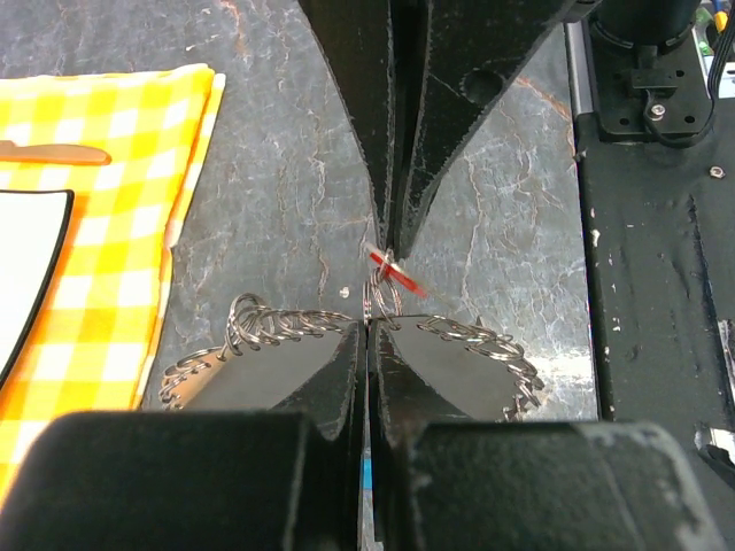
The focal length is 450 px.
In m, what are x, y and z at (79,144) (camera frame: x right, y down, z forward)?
(-0.247, -0.112, 0.374)

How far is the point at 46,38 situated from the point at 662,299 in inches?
22.85

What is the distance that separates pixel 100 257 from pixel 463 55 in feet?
1.061

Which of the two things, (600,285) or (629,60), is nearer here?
(600,285)

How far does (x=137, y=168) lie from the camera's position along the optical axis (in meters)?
0.348

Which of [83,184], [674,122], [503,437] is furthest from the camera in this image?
[83,184]

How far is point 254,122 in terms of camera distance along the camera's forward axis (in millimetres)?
358

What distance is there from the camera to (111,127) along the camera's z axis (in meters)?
0.373

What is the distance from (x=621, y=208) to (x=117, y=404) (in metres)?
0.340

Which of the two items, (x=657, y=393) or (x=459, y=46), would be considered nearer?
(x=459, y=46)

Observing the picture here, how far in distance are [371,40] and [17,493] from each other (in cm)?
8.2

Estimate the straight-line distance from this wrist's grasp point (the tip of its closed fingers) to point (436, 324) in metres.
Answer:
0.030

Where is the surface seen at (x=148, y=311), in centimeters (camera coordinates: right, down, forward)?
(-15.0, 2.3, 29.8)

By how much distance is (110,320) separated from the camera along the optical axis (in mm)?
300

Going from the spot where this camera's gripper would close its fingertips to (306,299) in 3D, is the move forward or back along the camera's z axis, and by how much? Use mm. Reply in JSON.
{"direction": "forward", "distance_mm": 145}

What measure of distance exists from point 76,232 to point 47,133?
11.6cm

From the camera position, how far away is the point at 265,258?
310 mm

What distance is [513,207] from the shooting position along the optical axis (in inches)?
11.73

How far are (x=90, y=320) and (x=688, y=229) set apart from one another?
39.1 cm

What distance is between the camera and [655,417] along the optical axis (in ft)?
0.782

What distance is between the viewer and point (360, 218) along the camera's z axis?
31.1 cm

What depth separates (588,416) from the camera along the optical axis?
0.802 feet

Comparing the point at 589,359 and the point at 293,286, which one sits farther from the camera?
the point at 293,286

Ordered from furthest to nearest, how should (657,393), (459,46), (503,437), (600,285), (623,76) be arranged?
(623,76) > (600,285) > (657,393) > (459,46) > (503,437)

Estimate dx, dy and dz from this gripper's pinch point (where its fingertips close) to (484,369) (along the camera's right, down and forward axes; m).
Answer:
(0.042, 0.016, 0.018)

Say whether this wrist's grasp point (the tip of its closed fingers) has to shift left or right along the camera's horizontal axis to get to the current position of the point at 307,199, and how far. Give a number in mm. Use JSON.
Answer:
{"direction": "left", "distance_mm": 46}

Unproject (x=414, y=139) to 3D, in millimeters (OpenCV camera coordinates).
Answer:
(9, -33, 107)
